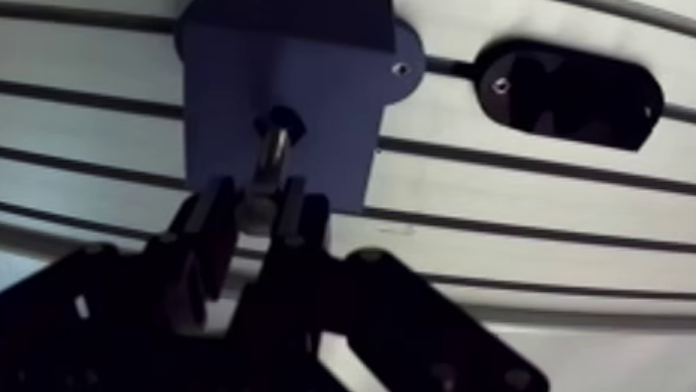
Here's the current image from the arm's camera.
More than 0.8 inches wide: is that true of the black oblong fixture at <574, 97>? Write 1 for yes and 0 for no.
1
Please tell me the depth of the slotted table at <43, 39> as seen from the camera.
10.7 inches
